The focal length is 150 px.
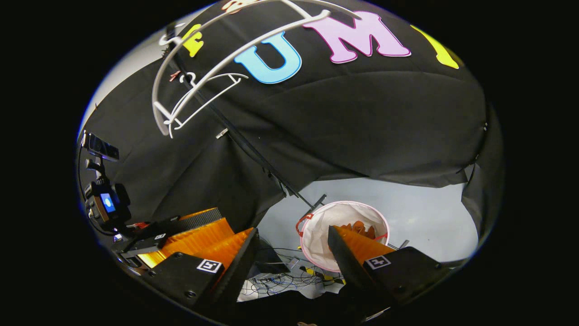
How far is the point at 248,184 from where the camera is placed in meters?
1.255

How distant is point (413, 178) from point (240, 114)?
1298 mm

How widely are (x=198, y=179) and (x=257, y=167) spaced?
1.734ft

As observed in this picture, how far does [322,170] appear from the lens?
123.9 centimetres

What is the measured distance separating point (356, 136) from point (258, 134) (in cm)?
65.8

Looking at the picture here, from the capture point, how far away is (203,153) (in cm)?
94.4

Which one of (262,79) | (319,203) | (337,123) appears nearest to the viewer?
(262,79)

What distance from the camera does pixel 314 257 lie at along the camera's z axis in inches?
20.35

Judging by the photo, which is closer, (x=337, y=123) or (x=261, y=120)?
(x=337, y=123)

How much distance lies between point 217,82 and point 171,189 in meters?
1.029

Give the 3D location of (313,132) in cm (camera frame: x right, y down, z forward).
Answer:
(13.0, -21.8, 79.3)

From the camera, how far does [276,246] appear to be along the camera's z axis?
118.6 centimetres

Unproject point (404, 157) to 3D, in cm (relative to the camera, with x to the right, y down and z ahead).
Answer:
(65.8, -6.2, 64.7)

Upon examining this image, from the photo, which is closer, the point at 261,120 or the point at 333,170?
the point at 261,120

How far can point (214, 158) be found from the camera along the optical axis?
39.47 inches

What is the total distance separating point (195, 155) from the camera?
3.034 feet

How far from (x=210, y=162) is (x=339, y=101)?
1000 millimetres

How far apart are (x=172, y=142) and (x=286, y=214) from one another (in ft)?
4.147

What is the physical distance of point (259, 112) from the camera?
783 millimetres

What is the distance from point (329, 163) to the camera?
1106 mm

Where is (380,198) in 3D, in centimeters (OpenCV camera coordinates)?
(69.6, 28.5, 94.6)

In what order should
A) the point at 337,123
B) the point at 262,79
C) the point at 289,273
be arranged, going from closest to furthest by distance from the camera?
the point at 262,79, the point at 337,123, the point at 289,273
